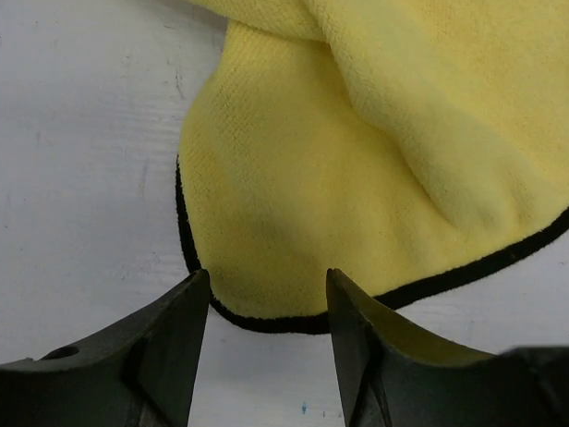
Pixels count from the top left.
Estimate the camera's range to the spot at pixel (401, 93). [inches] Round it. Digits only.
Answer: 5
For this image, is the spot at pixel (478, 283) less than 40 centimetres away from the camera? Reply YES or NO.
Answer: YES.
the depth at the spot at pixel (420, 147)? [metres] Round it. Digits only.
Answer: 0.13
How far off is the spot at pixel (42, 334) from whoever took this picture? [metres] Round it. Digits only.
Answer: 0.17
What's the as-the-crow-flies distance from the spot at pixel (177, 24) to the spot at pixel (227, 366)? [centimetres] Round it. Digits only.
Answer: 15
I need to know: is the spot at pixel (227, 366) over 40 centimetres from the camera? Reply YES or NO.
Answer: NO.
